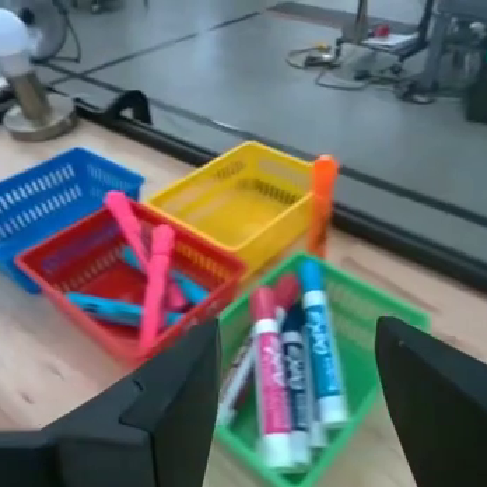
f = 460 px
<question>With the picture turned half a revolution, where would the gripper lie relative to the orange marker at (x=326, y=163), right or left?</question>
<answer>right</answer>
<question>Scanning the photo from top to bottom, which of the pink marker at (x=273, y=407) or the orange marker at (x=326, y=163) would you reach last?</question>
<answer>the pink marker</answer>
<question>If the photo is trimmed a little at a time from the bottom, which of the pink marker at (x=273, y=407) or the orange marker at (x=326, y=163) gets cut off first?</question>
<answer>the pink marker</answer>
